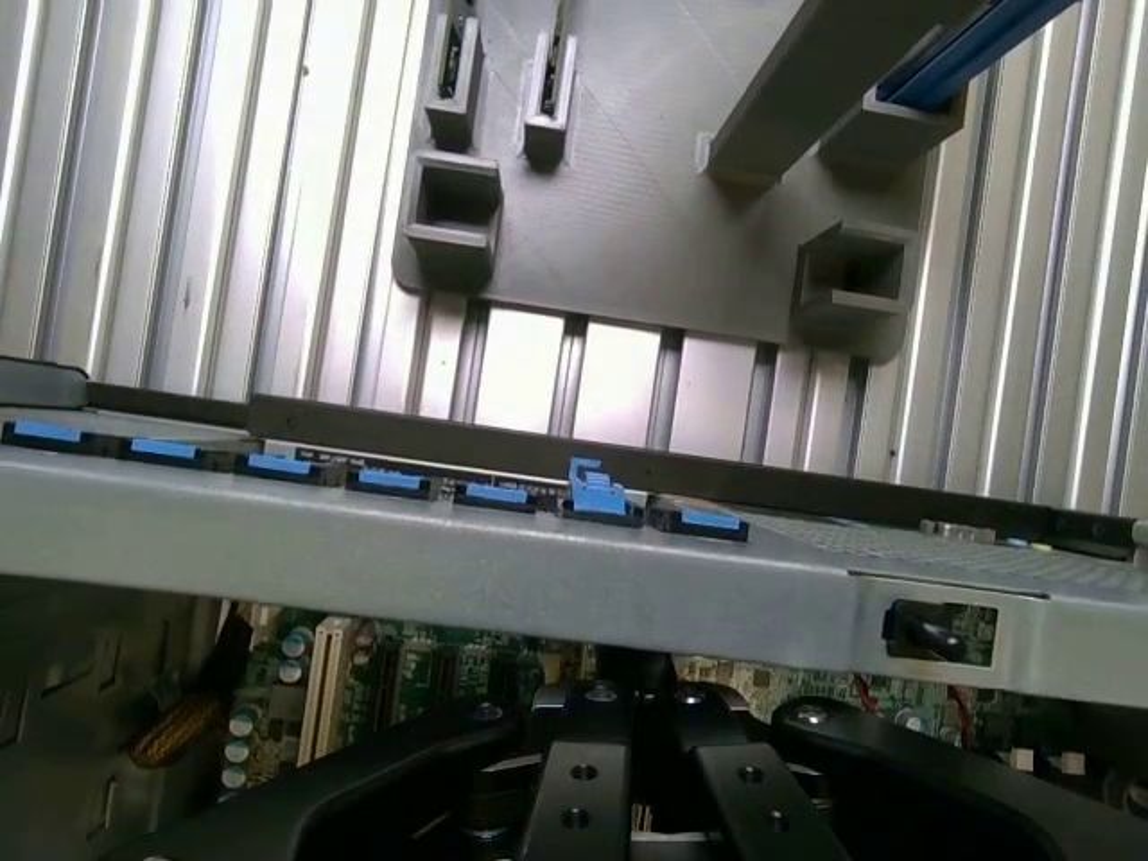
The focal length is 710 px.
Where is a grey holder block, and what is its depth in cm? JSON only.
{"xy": [452, 108], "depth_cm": 25.0}
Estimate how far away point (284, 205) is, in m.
0.28
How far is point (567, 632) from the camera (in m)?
0.11
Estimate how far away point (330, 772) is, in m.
0.08
